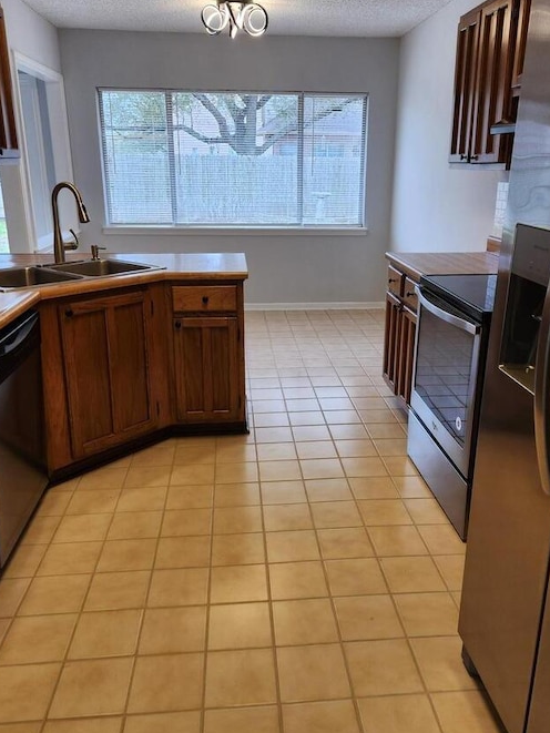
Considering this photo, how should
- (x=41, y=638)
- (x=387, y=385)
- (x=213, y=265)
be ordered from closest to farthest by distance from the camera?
1. (x=41, y=638)
2. (x=213, y=265)
3. (x=387, y=385)

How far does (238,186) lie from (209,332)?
3101mm

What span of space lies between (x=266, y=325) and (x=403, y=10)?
2.76 meters

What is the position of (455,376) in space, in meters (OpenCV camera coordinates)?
(0.74, 0.04, 2.42)

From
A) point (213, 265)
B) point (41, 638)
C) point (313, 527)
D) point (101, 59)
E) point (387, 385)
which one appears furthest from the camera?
point (101, 59)

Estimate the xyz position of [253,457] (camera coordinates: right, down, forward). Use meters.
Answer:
(-0.11, 0.47, 3.07)

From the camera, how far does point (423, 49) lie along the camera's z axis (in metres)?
4.85

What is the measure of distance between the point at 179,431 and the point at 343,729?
1.93 meters

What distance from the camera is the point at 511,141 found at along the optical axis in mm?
2851

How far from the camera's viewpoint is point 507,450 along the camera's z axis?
1.45 metres

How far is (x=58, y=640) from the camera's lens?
1.88 m

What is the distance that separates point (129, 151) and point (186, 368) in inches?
131

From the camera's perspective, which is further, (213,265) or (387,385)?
(387,385)

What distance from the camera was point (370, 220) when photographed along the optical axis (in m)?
5.93

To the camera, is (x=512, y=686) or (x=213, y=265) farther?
(x=213, y=265)

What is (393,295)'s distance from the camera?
353cm

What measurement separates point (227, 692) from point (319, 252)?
478cm

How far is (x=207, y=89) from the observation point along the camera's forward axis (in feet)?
17.9

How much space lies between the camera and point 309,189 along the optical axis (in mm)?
5849

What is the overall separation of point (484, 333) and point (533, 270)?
0.84 m

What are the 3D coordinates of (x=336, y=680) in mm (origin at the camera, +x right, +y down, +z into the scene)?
(178, 903, 1725)

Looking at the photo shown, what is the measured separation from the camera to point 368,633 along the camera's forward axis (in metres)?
1.89

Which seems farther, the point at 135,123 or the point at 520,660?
the point at 135,123
